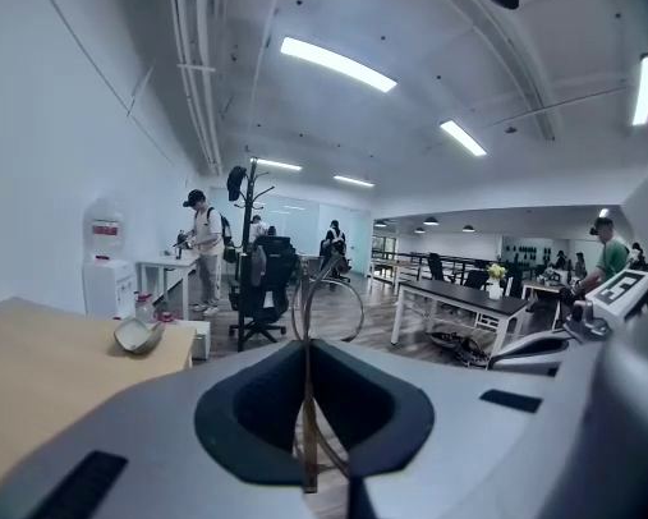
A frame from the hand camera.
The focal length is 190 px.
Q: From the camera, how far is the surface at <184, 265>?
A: 1.821 metres
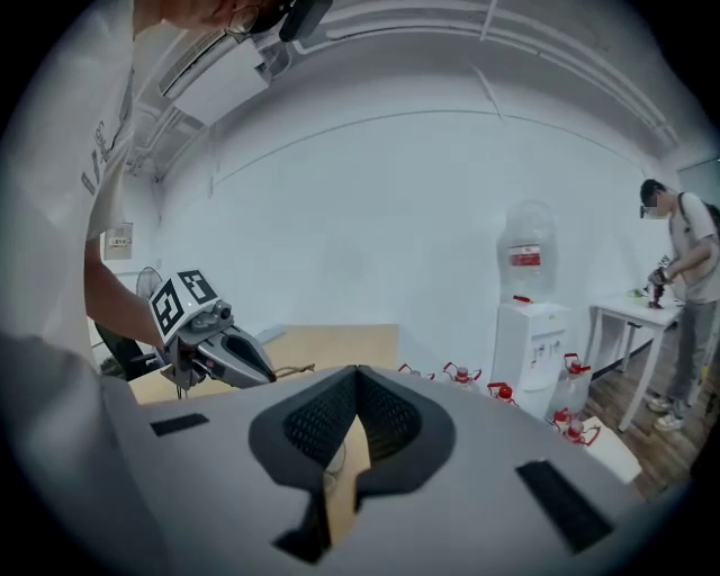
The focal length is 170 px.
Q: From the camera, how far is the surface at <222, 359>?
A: 0.157 metres
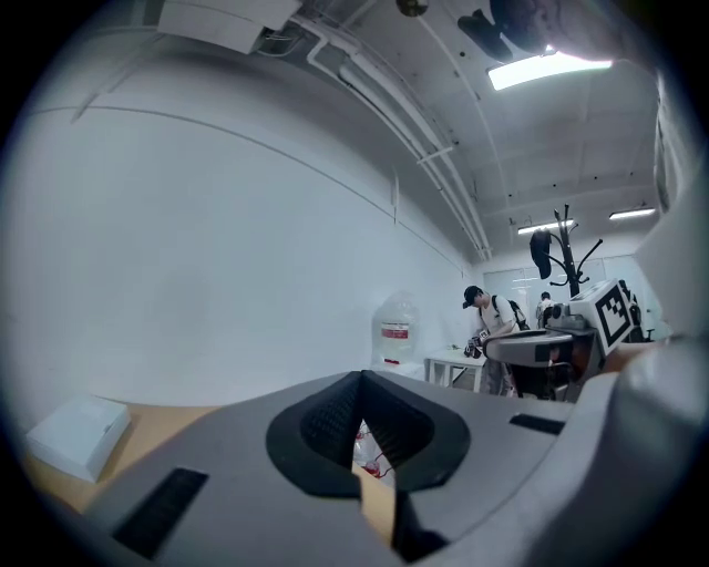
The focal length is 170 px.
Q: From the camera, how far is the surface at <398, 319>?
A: 1.112 metres
